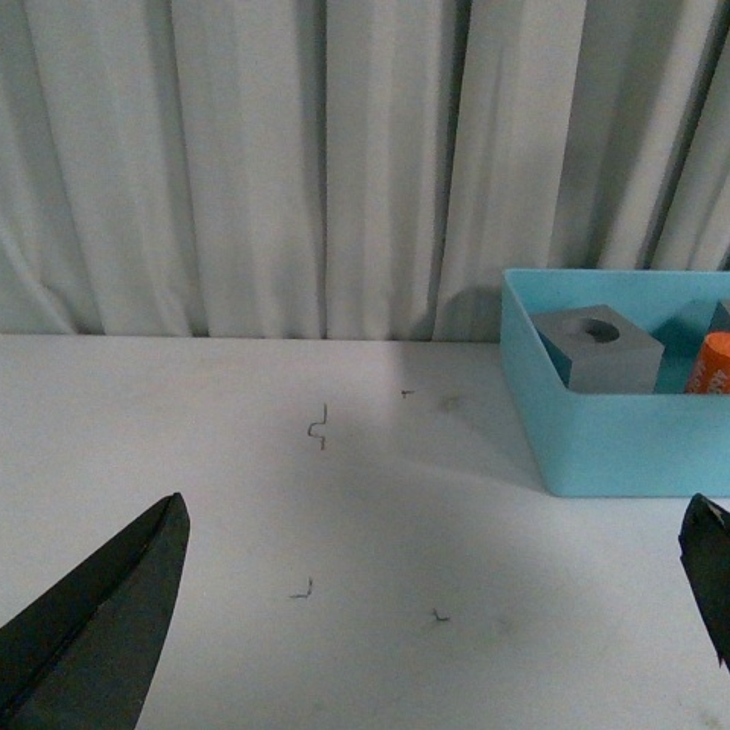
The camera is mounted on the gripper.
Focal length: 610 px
<question>How far is the light blue box at (619, 457) displaced sideways from the gripper fingers in mm?</question>
<answer>right by 181</answer>
<question>how much to nudge the hand left or right for the cube at (599, 353)
Give it in mm.</question>
<answer>right by 183</answer>
<question>Guess how far the light blue box at (619, 457) is from the lens. Give it in mm. Leave out the unit.</question>
<answer>455</answer>
